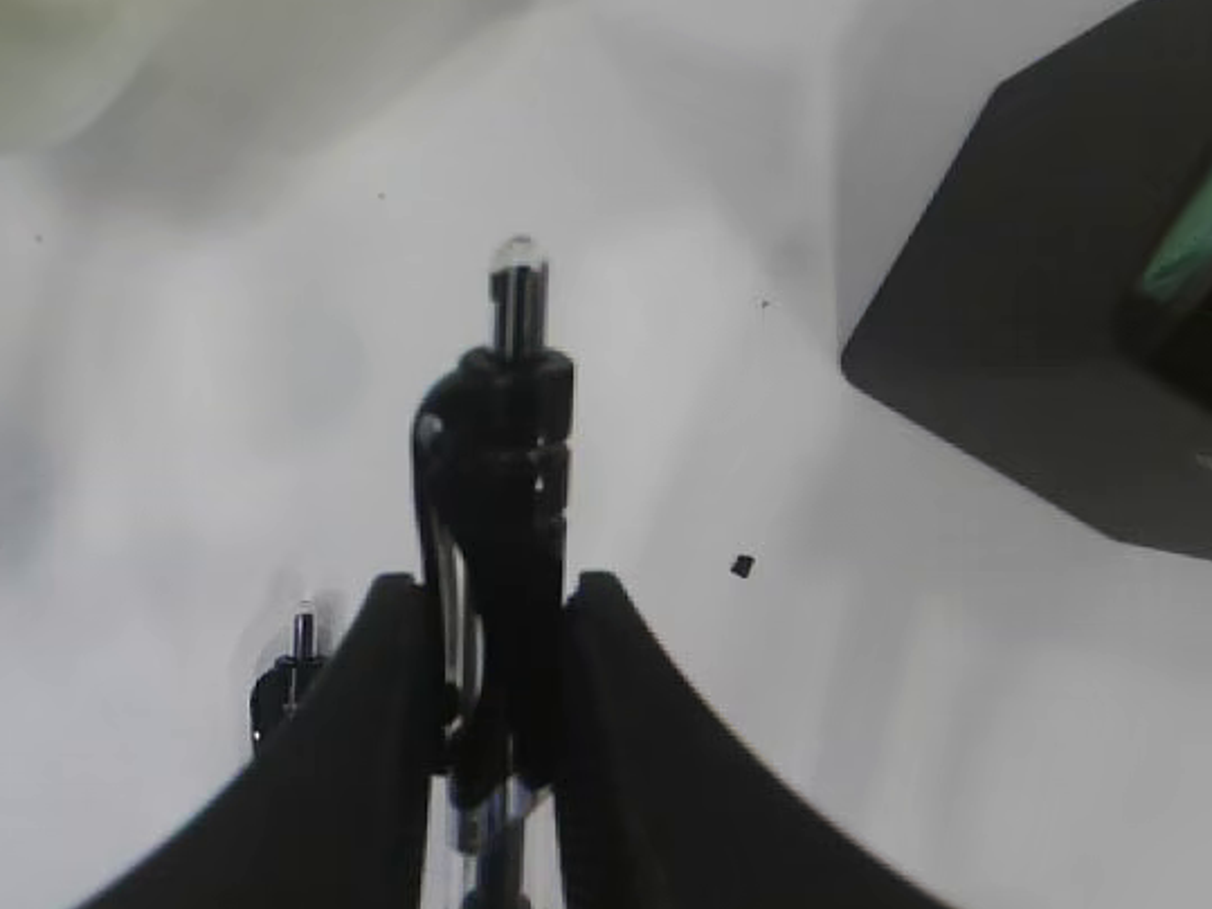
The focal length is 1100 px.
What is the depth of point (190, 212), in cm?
23.6
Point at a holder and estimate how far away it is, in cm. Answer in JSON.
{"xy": [1057, 307], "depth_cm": 15.2}
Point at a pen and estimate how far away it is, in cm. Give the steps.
Pixel: (507, 462)
Endpoints: (426, 593), (563, 599)
Apparent size = √((563 − 426)² + (599 − 593)²) = 137 px
Actual size ≈ 1.3 cm
Distance from the camera = focal length × actual size / apparent size = 1100 × 1.3 / 137 = 10.4 cm
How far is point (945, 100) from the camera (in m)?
0.236
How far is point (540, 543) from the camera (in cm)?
10.4
